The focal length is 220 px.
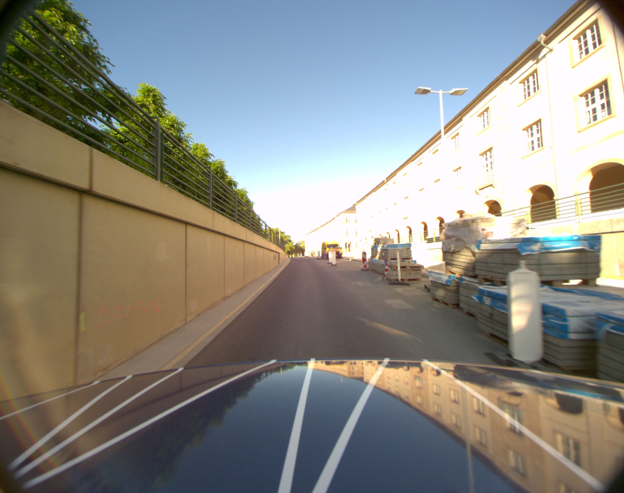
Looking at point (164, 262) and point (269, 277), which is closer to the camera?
point (164, 262)

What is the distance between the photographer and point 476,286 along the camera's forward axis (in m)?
4.33

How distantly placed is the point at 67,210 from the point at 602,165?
21.5 m

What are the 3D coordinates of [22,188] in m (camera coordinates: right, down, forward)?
(-2.47, -0.51, 1.86)

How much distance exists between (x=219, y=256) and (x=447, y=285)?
5.78 metres

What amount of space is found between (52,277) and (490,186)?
2498 centimetres

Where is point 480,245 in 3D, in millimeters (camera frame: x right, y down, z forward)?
(3131, -62, 4110)

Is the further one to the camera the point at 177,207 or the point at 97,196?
the point at 177,207

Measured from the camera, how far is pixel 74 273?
2.33 meters

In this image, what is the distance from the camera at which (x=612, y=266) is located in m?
8.09

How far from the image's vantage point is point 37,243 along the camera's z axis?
204cm

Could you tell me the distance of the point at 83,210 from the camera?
243 centimetres

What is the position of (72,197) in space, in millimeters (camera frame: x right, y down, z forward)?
(-2457, -519, 2239)

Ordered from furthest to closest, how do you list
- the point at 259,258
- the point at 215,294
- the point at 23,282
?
the point at 259,258
the point at 215,294
the point at 23,282

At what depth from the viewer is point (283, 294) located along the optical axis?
26.3 feet

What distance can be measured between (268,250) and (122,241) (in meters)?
10.6

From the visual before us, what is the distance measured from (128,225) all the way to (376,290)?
7.15 metres

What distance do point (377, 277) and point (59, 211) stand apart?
1067cm

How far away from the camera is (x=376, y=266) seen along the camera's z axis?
12.6m

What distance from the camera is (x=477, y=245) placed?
426 centimetres

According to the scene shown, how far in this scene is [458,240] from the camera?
15.1ft

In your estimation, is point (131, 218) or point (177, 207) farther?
point (177, 207)

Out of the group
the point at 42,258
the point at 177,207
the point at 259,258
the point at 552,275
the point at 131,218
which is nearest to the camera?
the point at 42,258
